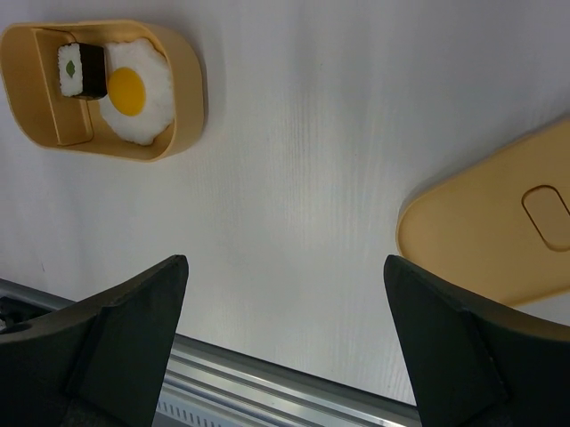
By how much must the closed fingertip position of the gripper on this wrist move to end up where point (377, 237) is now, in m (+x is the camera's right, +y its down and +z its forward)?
(0.070, -0.003, 0.121)

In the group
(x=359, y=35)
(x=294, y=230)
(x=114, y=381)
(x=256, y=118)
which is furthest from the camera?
(x=294, y=230)

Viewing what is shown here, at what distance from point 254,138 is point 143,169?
127 millimetres

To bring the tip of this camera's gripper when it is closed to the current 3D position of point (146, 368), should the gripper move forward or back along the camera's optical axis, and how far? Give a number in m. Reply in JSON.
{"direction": "back", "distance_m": 0.042}

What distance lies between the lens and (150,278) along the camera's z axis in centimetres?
11.3

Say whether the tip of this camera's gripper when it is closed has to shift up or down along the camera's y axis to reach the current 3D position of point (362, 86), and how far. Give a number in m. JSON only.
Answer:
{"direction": "up", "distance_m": 0.108}

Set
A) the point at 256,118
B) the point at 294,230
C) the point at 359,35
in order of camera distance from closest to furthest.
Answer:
the point at 359,35, the point at 256,118, the point at 294,230

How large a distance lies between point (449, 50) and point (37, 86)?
0.352m

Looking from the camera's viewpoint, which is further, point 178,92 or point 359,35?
point 178,92

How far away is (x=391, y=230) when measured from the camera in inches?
10.37

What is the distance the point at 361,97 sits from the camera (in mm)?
238

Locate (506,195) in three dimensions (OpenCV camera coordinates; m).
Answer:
(0.139, -0.014, 0.221)

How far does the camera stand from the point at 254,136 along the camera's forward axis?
27.9 cm

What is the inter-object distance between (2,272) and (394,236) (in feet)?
1.882

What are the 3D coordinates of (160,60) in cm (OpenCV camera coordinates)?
(-10.2, -12.5, 27.7)

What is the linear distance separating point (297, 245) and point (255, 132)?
100 millimetres

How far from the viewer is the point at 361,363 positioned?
320 millimetres

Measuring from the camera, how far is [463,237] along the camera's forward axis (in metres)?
0.240

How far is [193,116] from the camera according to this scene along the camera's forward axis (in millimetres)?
271

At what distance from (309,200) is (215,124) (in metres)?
0.100

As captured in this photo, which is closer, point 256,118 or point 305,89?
point 305,89

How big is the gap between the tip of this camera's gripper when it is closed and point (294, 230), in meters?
0.147

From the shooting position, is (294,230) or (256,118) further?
(294,230)

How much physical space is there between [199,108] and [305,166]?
9.6 cm

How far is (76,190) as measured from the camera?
386 millimetres

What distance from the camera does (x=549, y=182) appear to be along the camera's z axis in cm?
21.0

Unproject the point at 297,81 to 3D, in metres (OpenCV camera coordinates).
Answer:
(0.007, -0.098, 0.251)
